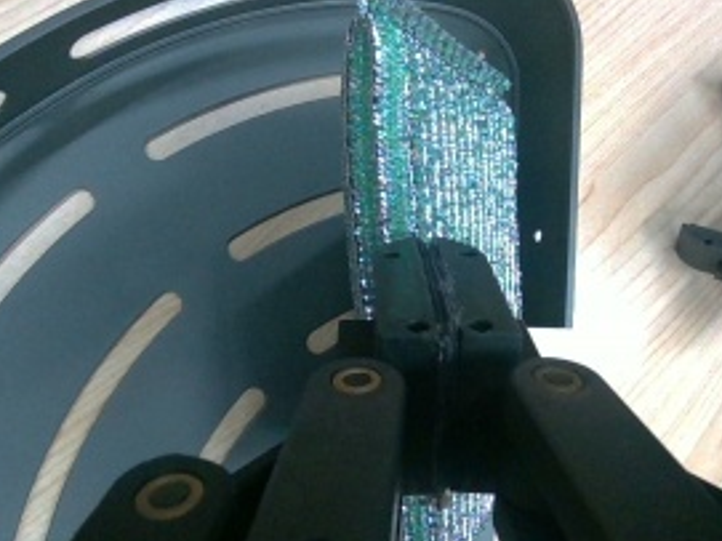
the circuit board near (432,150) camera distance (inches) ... 5.2
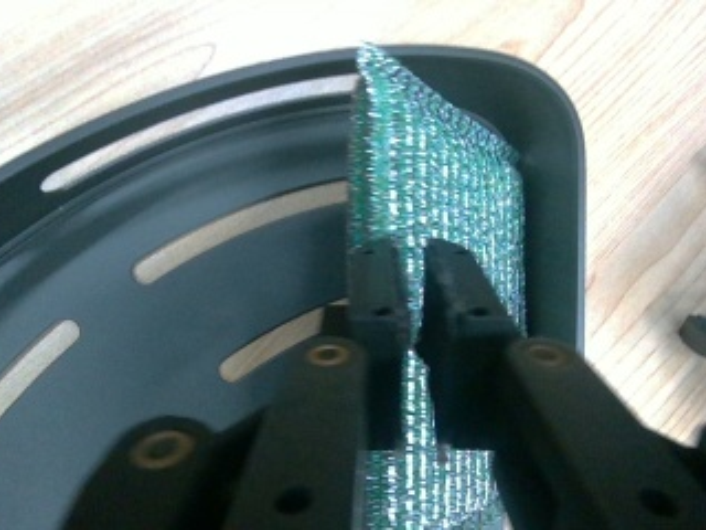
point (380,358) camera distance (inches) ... 3.2
